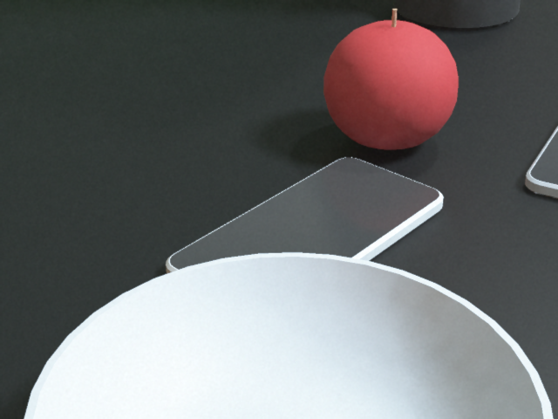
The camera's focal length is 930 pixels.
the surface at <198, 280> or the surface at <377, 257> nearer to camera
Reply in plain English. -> The surface at <198, 280> and the surface at <377, 257> differ in depth, and the closer of them is the surface at <198, 280>.
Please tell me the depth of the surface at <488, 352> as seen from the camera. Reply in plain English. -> From the lens, the surface at <488, 352> is about 343 mm away.
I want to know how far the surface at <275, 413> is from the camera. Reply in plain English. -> The distance from the camera to the surface at <275, 413> is 362 mm.
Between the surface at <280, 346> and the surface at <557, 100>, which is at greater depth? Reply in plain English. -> For the surface at <280, 346> versus the surface at <557, 100>, the deeper object is the surface at <557, 100>.
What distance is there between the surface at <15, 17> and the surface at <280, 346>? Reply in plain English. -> A string stretched from the surface at <15, 17> to the surface at <280, 346> would measure 490 mm.
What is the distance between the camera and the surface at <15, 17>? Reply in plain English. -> The distance from the camera to the surface at <15, 17> comes out to 764 mm.
